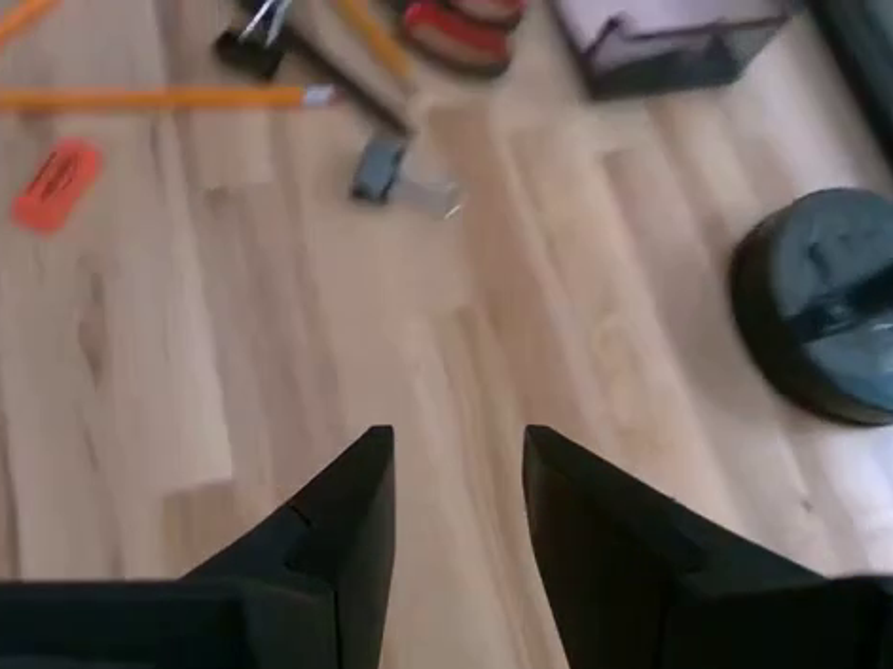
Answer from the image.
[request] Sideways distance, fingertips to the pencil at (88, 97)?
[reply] For the pencil at (88, 97): 17.3 cm to the left.
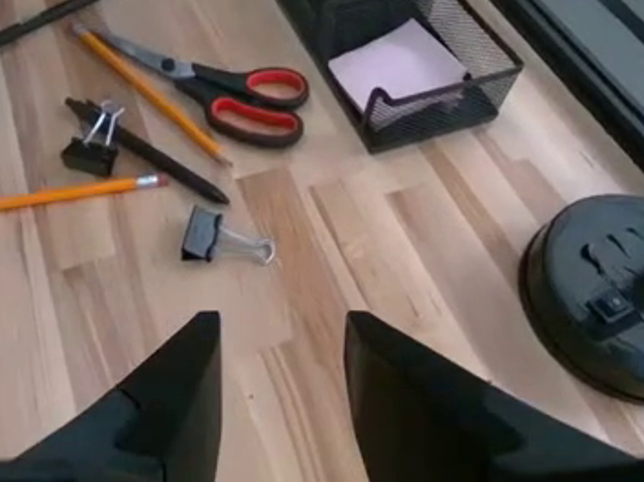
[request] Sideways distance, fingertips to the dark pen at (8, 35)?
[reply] For the dark pen at (8, 35): 18.6 cm to the left.
